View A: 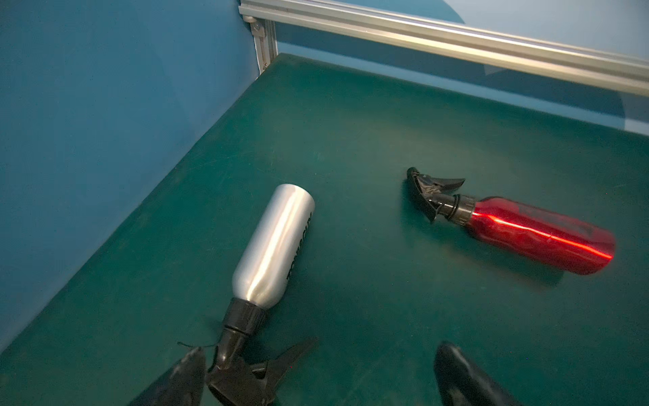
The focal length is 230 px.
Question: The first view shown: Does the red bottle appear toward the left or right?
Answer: Right.

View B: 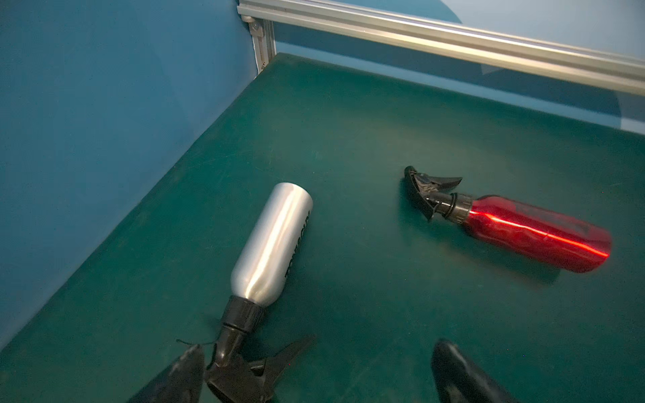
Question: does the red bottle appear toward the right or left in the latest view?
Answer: Right.

